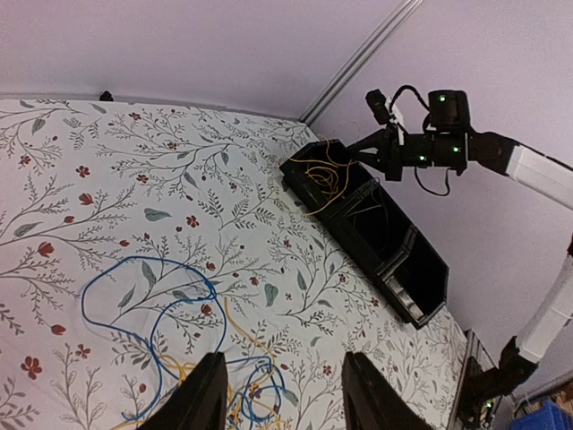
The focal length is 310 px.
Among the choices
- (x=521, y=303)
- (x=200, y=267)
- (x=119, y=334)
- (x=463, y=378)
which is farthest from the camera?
(x=521, y=303)

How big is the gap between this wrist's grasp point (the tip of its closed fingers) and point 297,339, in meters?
0.25

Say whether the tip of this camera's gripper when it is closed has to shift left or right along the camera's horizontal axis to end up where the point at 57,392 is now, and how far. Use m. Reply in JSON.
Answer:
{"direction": "left", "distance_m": 0.166}

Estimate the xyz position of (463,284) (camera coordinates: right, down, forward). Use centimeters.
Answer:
(44.9, 18.3, 66.1)

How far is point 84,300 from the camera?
0.21 m

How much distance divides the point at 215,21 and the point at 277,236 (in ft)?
1.17

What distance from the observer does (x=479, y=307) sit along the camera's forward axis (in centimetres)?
64.0

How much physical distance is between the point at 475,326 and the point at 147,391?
2.530 feet

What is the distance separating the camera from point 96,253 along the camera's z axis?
0.25 metres

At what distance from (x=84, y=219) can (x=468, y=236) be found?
2.457ft

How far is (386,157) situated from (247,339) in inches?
14.00

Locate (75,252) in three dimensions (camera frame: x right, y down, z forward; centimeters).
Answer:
(-19.0, 3.7, 23.2)

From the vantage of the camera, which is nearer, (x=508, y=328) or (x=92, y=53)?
(x=92, y=53)

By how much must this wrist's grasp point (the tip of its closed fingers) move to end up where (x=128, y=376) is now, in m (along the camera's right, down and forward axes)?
(-0.125, 0.080, 0.104)

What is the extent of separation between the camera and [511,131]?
1.789 feet

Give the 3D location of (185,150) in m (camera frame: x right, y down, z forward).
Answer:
(-0.142, -0.087, 0.421)

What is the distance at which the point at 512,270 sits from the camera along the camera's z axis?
0.58m

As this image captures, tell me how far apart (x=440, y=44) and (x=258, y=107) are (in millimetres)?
480

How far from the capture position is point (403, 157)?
0.47 meters

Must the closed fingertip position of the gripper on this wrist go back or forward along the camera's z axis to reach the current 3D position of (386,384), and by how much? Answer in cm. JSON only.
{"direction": "back", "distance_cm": 2.3}

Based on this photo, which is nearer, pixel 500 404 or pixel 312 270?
pixel 312 270

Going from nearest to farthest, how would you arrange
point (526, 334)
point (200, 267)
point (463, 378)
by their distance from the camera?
point (200, 267), point (526, 334), point (463, 378)

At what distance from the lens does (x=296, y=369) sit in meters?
0.30

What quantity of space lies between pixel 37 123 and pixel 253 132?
39.4 centimetres

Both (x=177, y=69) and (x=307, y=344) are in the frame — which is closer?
(x=307, y=344)

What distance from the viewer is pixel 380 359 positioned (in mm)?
388

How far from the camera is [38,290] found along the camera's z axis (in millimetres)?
189
